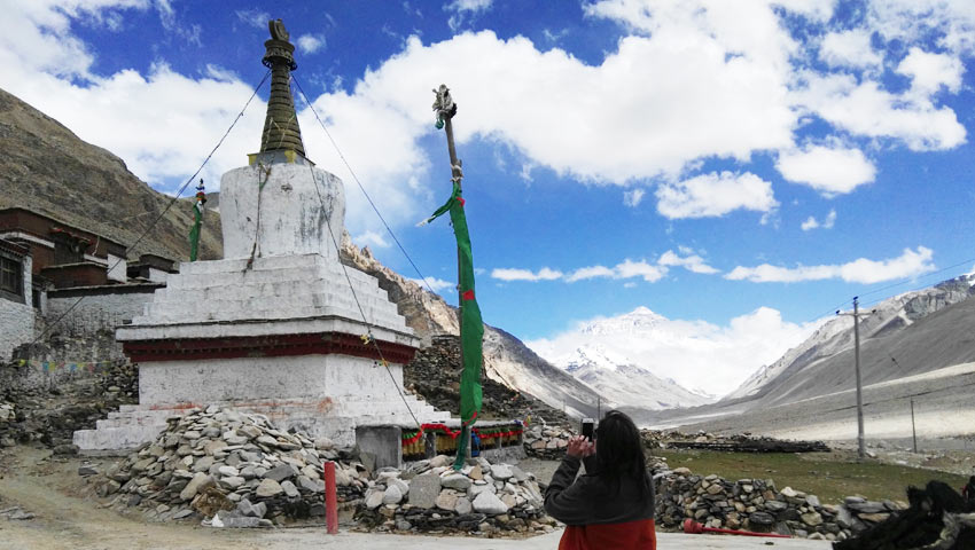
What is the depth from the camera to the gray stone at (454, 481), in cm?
1014.8
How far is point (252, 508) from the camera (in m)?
10.289
